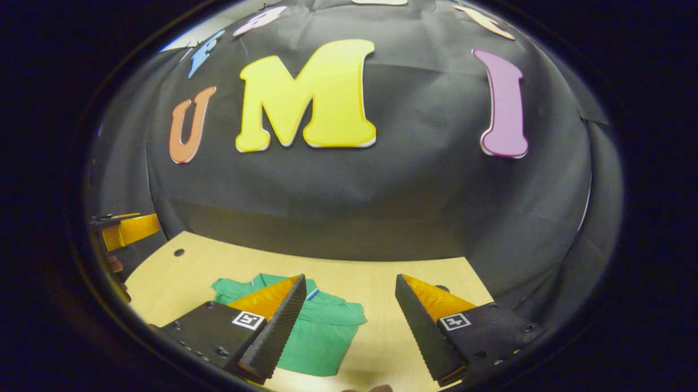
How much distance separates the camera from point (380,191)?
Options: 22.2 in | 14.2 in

14.2 in

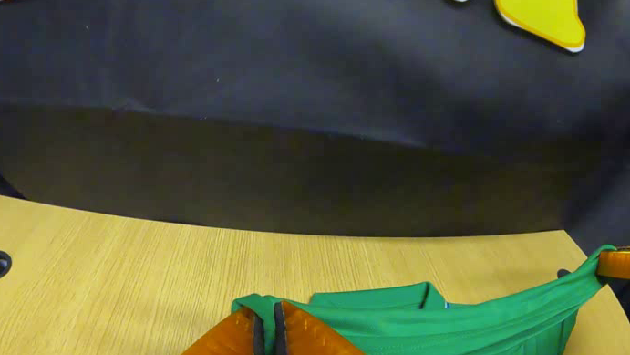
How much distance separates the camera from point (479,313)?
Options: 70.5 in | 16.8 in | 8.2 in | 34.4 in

8.2 in

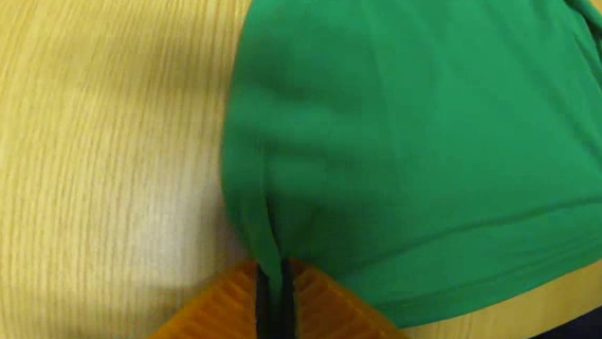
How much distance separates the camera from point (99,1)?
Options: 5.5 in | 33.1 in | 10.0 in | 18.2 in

5.5 in

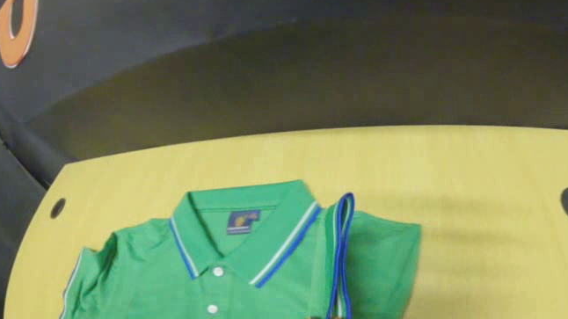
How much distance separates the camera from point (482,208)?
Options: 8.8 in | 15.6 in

8.8 in

